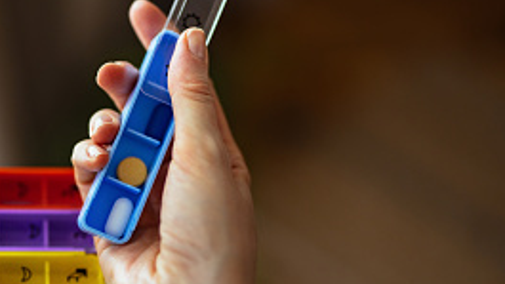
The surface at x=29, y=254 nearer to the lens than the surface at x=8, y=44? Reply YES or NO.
YES
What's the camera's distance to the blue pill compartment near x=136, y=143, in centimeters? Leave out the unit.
63.1
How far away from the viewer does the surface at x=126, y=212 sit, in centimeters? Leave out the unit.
62.4
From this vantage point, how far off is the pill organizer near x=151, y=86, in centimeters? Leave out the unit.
63.3
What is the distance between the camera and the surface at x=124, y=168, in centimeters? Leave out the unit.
62.7
